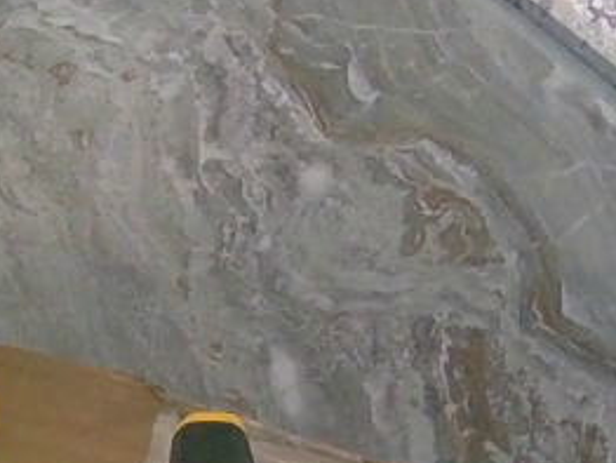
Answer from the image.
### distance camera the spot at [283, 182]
about 459 mm

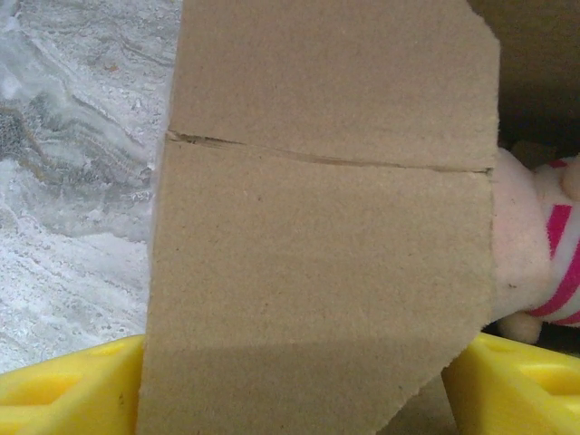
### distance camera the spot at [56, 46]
about 239 mm

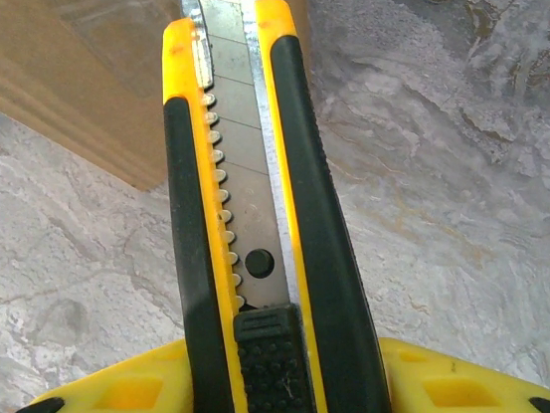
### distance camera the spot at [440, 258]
about 236 mm

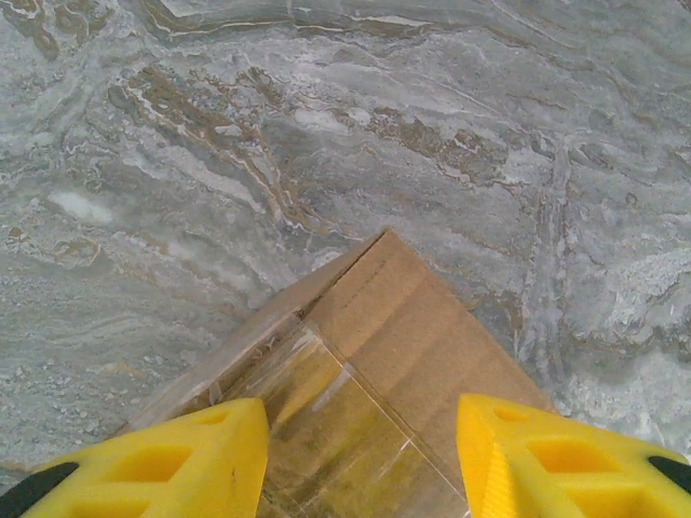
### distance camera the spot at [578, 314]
about 340 mm

